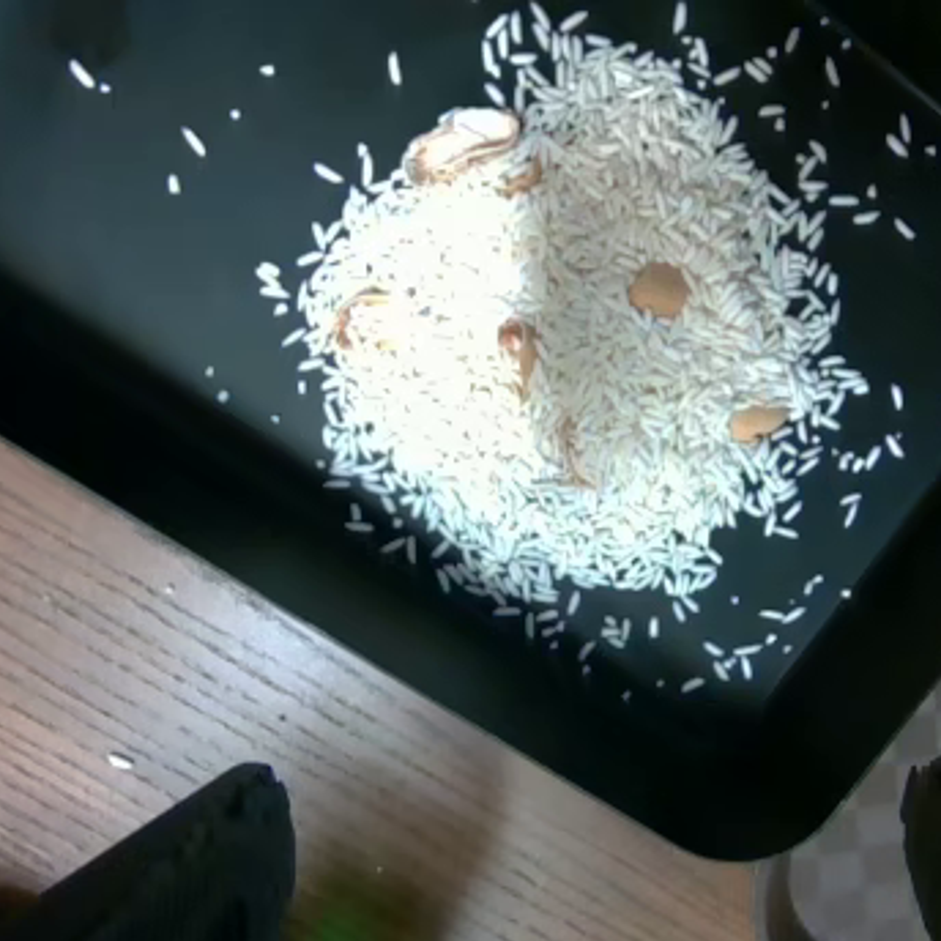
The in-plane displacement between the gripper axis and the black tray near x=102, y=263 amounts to 4.5 inches left and 1.2 inches up.
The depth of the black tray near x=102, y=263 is 8.1 inches.
